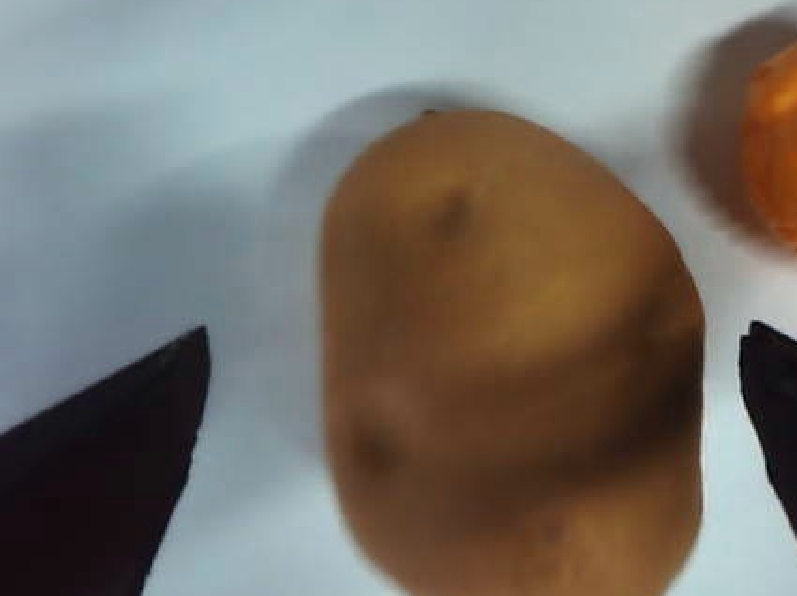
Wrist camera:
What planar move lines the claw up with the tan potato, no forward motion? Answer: Move the gripper 0.2 inches to the right and 0.4 inches up.
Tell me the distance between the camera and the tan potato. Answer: 4.9 inches from the camera.
